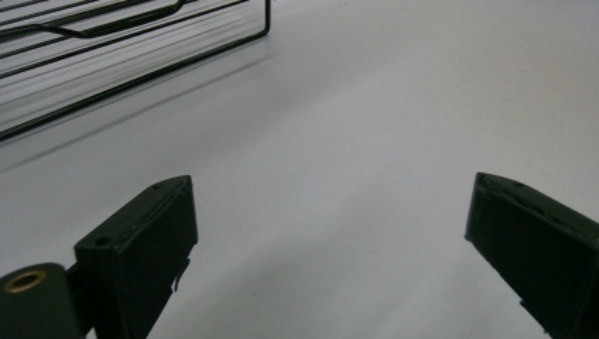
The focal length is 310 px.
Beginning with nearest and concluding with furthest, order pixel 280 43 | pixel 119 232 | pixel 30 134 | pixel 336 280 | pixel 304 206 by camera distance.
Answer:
1. pixel 119 232
2. pixel 336 280
3. pixel 304 206
4. pixel 30 134
5. pixel 280 43

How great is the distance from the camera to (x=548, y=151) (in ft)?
0.600

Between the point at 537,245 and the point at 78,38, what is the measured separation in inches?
11.79

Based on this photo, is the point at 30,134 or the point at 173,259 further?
the point at 30,134

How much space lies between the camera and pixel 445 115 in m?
0.199

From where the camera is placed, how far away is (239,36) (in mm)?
244

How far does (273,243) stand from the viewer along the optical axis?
143 mm

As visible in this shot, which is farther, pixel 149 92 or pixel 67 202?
pixel 149 92

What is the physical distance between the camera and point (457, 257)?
0.465ft

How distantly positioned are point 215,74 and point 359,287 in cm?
16.8

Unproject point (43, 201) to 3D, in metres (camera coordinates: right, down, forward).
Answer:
(-0.128, 0.016, 0.152)

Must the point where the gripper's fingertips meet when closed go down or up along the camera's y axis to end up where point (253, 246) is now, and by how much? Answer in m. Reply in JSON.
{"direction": "down", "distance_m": 0.028}

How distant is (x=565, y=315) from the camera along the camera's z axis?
6.4cm

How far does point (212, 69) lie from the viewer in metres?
0.218

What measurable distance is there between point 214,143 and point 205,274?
0.076 m

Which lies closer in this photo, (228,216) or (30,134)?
(228,216)

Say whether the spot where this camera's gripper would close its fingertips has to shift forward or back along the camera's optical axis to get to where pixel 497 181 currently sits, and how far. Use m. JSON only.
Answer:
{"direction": "back", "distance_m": 0.032}

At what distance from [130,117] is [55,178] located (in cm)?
5.2

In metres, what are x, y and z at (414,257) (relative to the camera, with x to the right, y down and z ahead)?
(0.053, 0.041, 0.141)

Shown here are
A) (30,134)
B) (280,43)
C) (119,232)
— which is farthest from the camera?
(280,43)

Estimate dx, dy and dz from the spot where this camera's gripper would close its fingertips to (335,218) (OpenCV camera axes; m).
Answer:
(0.008, 0.017, 0.039)

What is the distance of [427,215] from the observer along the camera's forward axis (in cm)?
15.5

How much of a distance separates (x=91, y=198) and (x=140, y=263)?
0.377 ft

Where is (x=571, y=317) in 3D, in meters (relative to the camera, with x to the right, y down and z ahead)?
(0.056, 0.030, 0.063)

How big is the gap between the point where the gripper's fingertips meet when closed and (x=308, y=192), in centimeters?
4.7

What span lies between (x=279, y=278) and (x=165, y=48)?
0.636 ft

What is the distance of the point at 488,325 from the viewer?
4.92 inches
